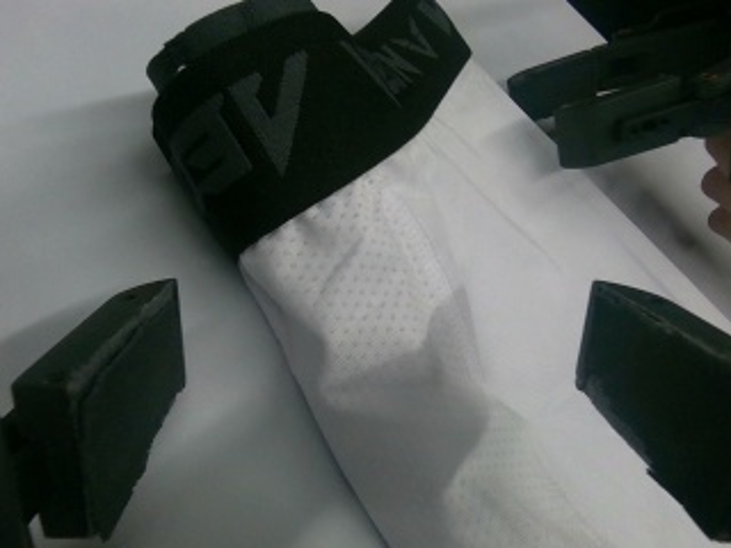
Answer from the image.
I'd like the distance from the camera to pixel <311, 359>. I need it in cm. 10.7 cm.
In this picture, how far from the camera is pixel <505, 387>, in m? 0.146 m from the camera.
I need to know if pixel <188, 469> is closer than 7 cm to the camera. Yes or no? No.
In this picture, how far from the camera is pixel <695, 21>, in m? The camera is 0.223 m from pixel <695, 21>.
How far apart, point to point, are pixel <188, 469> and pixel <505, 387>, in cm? I'd say 9.2 cm.
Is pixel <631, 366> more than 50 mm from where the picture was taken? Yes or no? Yes.
